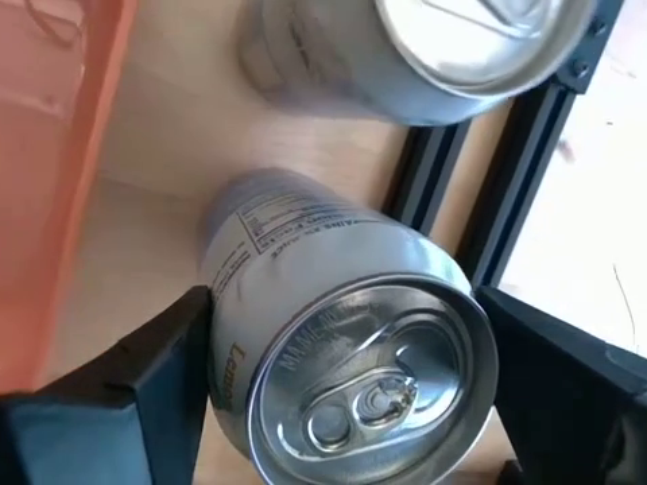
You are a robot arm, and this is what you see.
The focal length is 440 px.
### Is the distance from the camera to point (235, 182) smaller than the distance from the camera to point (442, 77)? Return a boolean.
False

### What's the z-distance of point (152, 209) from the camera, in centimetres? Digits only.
19.1

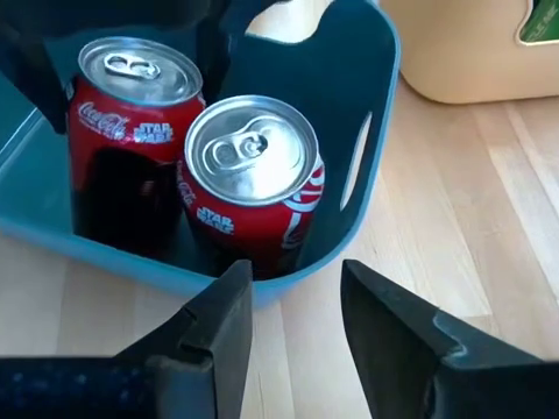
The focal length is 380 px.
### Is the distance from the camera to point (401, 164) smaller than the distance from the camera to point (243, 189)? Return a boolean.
False

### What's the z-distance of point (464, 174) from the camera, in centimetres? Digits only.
30.6

